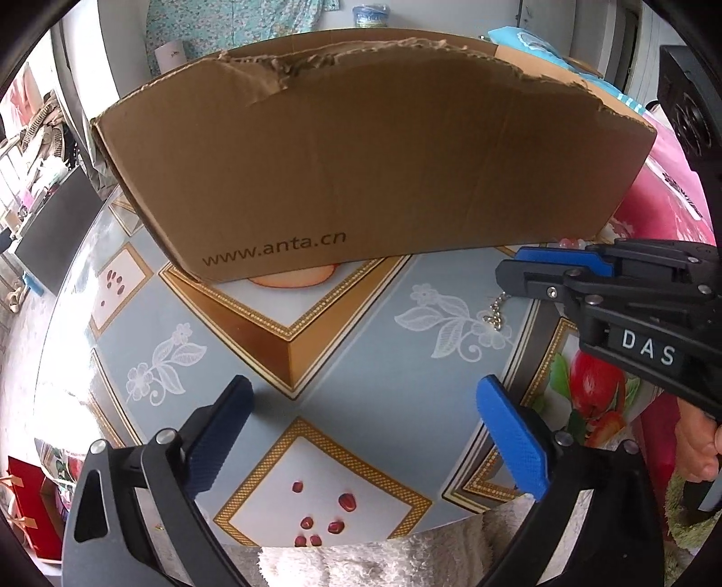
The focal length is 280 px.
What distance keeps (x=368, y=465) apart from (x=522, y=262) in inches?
4.62

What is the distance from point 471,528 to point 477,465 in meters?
0.030

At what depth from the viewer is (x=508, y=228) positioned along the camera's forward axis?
0.145m

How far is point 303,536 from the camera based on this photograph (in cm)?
8.3

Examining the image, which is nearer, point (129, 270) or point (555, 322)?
point (555, 322)

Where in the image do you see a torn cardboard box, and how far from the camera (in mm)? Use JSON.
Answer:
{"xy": [361, 158], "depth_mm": 97}

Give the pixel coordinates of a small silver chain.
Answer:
[497, 312]

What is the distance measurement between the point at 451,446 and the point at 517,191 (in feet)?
0.420

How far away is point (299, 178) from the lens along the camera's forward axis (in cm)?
10.1

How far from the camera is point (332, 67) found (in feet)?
0.206

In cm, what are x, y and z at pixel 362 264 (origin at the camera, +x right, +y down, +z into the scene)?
(0.0, -2.2, 15.3)

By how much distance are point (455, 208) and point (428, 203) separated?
0.052 feet

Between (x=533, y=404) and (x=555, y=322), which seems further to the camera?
(x=555, y=322)

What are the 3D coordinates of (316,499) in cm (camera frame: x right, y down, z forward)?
(-1.9, 8.0, 9.2)

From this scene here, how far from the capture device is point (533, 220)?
14.1cm

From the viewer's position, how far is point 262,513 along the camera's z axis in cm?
8.8

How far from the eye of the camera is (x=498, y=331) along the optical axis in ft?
0.428

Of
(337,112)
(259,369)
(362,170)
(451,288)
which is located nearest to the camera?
(337,112)

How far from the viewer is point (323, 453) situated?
0.103m

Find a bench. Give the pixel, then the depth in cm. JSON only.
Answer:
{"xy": [370, 316], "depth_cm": 13.7}
